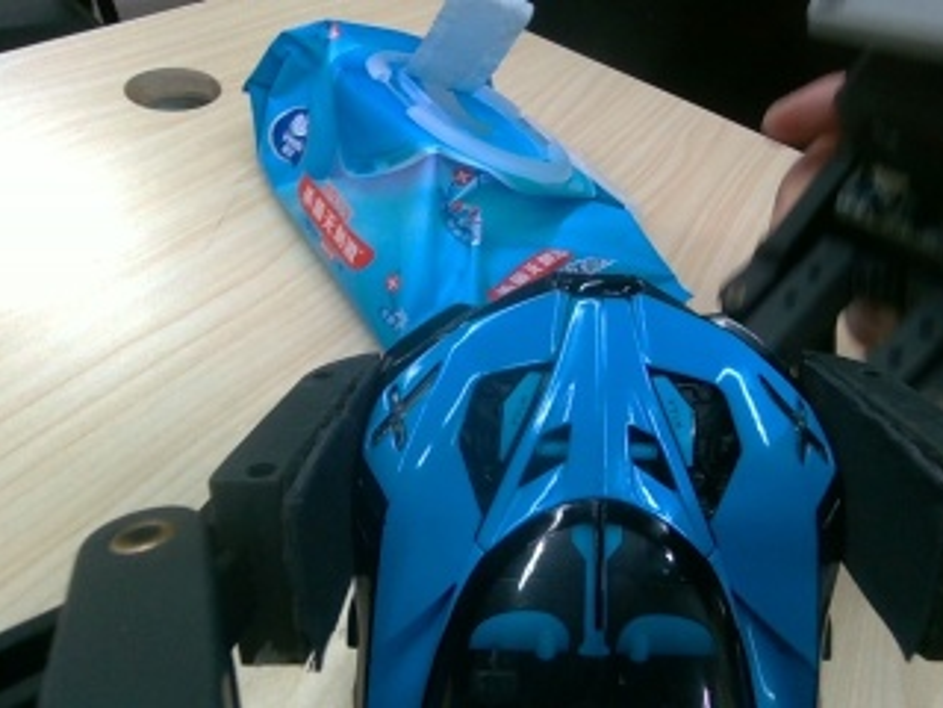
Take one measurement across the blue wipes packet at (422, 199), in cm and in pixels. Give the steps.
True span ≈ 11.0 cm
Opposite edges: (319, 256), (541, 134)
Span in pixels = sqrt((541 - 319)^2 + (256 - 134)^2) = 253 px
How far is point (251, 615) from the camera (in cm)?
6.7
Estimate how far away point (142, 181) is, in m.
0.304
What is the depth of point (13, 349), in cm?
23.2
